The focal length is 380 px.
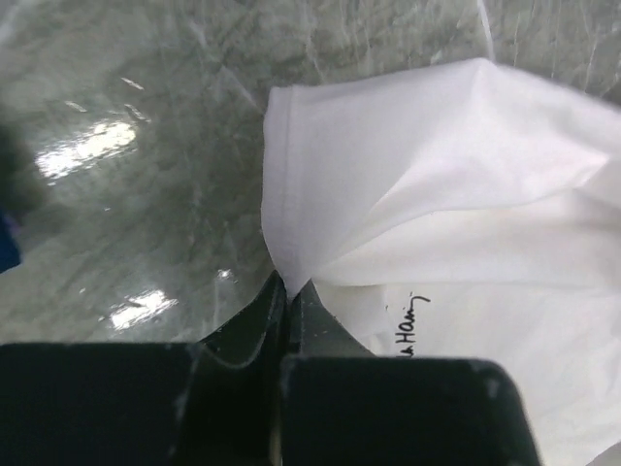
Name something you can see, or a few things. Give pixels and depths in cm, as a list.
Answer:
- white cloth [427,184]: 19.7 cm

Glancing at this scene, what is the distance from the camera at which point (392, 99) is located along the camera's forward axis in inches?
6.99

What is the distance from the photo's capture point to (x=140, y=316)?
175 millimetres

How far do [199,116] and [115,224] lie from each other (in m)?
0.058

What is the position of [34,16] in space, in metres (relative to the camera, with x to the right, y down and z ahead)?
(-0.097, -0.077, 0.133)

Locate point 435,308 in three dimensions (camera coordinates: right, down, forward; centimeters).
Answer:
(7.9, 4.6, 23.8)

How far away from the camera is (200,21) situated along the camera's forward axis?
0.150 meters

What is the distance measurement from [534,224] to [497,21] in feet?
0.408

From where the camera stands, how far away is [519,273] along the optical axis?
0.244 metres

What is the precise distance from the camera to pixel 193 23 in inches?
5.87

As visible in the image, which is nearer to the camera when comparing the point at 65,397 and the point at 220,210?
the point at 65,397

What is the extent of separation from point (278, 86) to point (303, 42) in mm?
22

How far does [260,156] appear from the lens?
17.3 cm

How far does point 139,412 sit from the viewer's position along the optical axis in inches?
1.19

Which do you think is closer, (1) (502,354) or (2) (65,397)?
(2) (65,397)

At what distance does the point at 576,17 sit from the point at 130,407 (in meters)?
0.277

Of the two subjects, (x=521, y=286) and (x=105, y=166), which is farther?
(x=521, y=286)

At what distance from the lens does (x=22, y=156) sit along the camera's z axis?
0.143 meters
